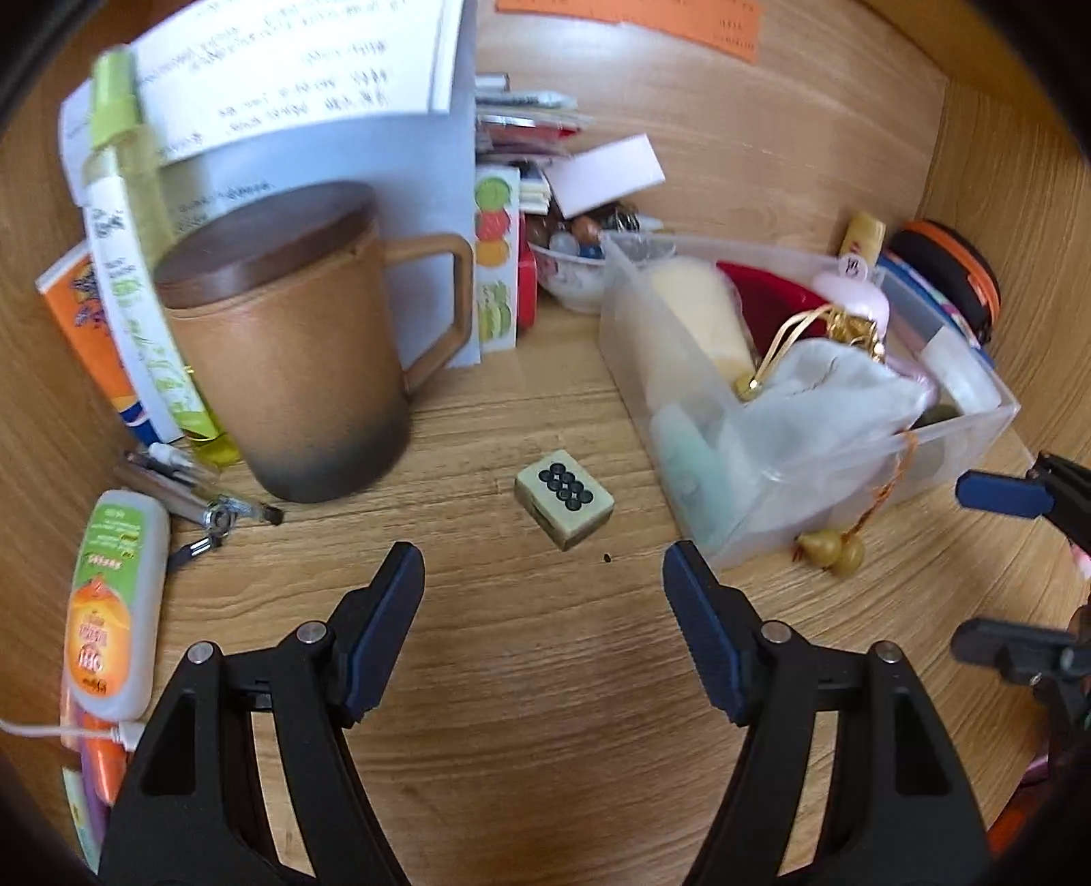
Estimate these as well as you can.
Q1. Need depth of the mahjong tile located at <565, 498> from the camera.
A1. about 16 centimetres

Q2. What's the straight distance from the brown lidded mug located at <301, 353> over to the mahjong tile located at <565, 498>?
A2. about 11 centimetres

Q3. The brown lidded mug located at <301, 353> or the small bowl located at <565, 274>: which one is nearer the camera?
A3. the brown lidded mug

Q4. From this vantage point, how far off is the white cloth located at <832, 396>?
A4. about 13 centimetres

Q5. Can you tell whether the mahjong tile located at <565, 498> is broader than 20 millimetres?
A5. yes

